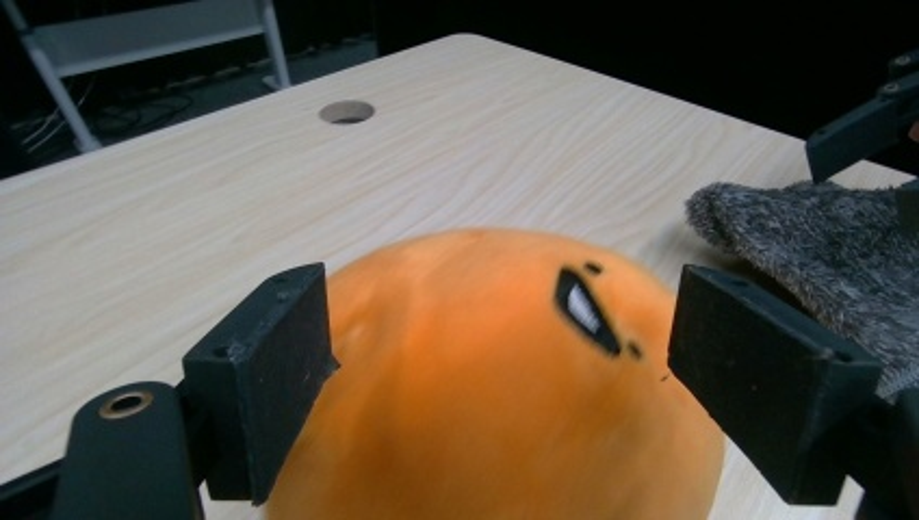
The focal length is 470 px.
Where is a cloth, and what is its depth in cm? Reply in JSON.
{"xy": [818, 232], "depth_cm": 23.2}
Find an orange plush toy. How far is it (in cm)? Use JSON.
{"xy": [506, 408], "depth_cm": 11.6}
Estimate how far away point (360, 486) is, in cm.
11.2
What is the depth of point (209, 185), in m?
0.338
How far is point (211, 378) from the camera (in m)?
0.063
